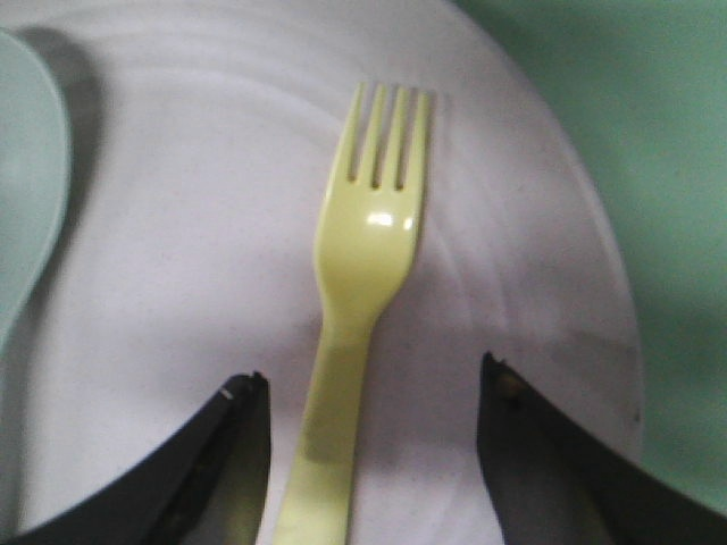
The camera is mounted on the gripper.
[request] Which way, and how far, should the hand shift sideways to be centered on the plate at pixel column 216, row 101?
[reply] left by 1.6 inches
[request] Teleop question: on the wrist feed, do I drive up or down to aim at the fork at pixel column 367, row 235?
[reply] up
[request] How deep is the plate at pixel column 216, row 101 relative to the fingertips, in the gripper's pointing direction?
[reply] approximately 2.3 inches
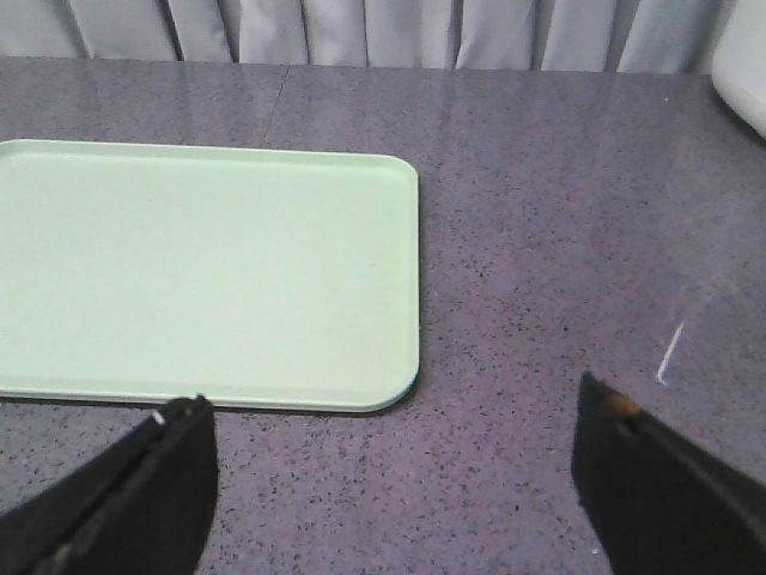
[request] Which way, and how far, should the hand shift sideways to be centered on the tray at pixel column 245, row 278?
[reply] left by 3.8 inches
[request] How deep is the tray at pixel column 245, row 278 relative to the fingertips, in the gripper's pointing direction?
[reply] approximately 11.0 inches
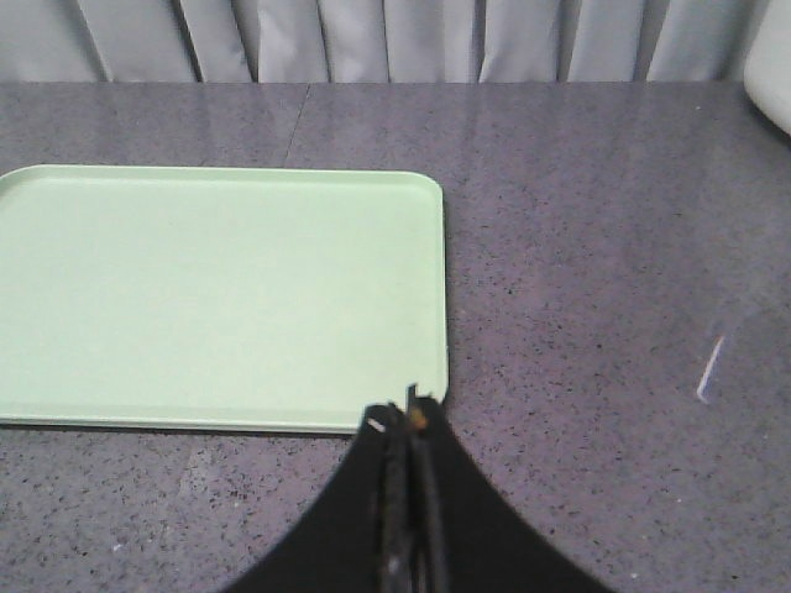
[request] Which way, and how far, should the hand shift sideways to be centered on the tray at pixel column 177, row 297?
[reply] left by 5.9 inches
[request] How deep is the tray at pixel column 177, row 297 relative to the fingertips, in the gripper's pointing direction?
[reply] approximately 11.2 inches
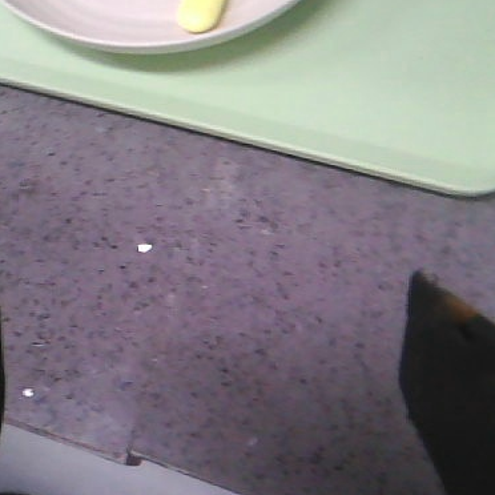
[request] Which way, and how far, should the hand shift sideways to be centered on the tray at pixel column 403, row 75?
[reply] right by 4.1 inches
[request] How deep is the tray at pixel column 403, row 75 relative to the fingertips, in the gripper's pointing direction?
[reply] approximately 8.7 inches
